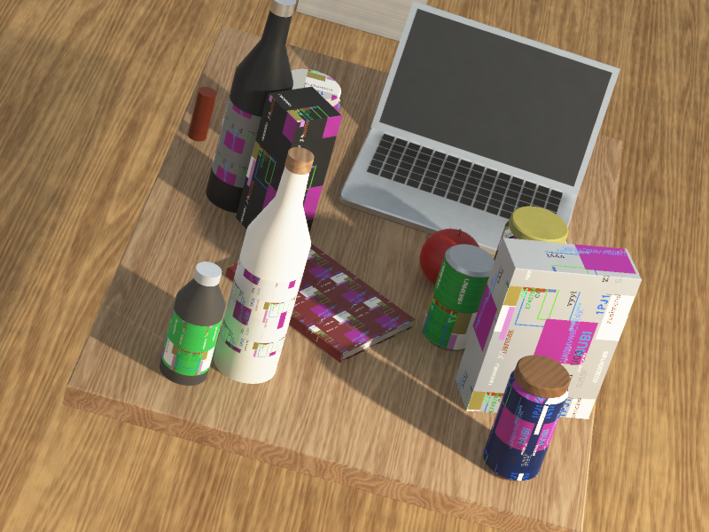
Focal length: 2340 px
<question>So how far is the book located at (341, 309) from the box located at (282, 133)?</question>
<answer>0.23 meters</answer>
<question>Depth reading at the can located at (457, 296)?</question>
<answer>2.86 meters</answer>
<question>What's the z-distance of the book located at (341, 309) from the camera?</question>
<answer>2.90 meters</answer>
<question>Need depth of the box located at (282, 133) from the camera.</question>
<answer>2.92 meters</answer>
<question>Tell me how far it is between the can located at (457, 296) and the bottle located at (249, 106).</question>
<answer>0.37 meters</answer>
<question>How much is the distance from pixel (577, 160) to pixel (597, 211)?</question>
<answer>0.08 meters</answer>
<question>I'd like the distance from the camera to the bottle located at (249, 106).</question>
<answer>2.96 meters</answer>
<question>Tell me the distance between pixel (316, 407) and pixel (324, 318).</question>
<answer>0.16 meters</answer>
